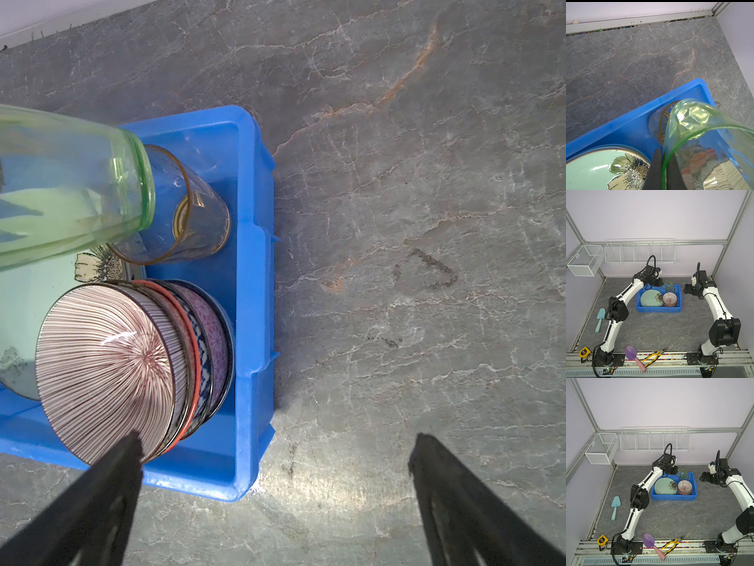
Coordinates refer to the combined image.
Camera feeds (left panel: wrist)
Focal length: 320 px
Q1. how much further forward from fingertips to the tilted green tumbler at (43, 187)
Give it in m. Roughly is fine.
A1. 0.08 m.

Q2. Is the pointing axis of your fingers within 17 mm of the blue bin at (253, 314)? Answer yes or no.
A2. No.

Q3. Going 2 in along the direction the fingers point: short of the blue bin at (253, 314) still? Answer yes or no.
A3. Yes.

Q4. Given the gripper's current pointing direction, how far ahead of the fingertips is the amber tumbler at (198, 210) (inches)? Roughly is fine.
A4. 7 in.

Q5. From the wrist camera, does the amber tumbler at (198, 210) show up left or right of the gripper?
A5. Left.

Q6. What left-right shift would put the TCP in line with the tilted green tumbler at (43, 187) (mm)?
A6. Left by 102 mm.

